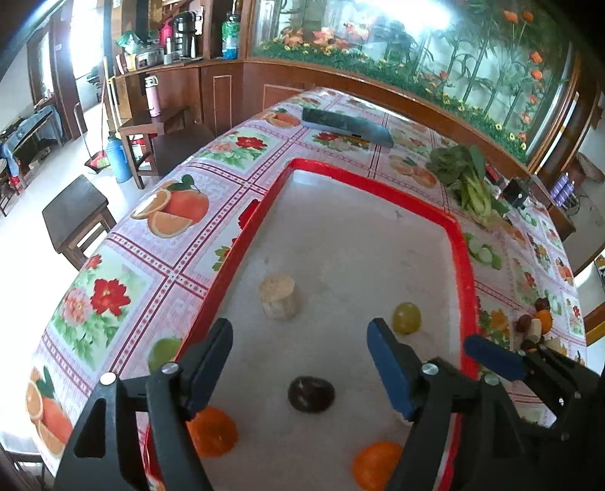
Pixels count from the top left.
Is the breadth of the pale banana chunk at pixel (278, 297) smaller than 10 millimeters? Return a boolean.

false

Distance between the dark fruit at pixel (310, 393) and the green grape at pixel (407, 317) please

90 millimeters

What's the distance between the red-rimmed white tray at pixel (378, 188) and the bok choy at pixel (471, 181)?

197 millimeters

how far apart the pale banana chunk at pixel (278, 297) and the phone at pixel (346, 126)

333 millimeters

